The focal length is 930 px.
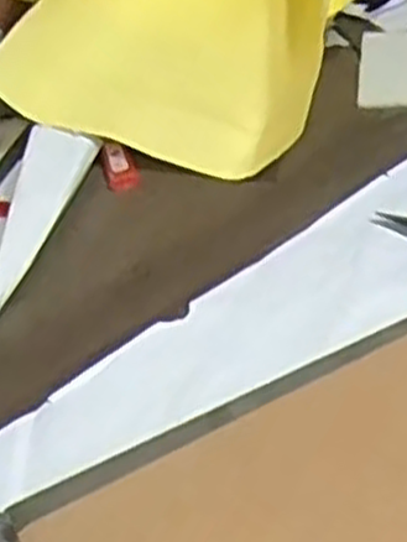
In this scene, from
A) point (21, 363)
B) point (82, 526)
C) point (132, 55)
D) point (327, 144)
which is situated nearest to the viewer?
point (82, 526)

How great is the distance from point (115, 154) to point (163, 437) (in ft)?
0.935

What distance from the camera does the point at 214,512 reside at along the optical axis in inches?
19.37

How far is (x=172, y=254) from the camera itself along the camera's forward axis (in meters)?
0.683

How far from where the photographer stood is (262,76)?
31.28 inches

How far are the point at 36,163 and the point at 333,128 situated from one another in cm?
23.3

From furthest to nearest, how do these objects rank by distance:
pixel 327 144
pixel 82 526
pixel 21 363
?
pixel 327 144 > pixel 21 363 > pixel 82 526

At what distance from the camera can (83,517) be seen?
0.497 meters

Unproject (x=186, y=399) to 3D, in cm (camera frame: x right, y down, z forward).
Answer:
(-1.0, 7.6, 55.9)

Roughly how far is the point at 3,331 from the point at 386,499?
0.934 ft

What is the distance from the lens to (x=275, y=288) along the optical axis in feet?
2.044

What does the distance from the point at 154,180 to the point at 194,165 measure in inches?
1.37

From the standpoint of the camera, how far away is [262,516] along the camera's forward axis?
1.609ft

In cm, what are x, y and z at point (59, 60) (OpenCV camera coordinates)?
(-11.6, -17.1, 77.0)

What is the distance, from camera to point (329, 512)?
48.8 cm

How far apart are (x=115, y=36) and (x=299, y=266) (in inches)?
12.08

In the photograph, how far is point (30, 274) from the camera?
66.7cm

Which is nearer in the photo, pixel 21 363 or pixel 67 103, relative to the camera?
pixel 21 363

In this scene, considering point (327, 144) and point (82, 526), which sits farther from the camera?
point (327, 144)

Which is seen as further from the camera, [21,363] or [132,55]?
[132,55]

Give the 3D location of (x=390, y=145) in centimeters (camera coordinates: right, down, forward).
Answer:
(14.6, -9.8, 71.9)

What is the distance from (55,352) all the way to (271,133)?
24.1cm

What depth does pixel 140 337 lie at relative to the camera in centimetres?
59.8
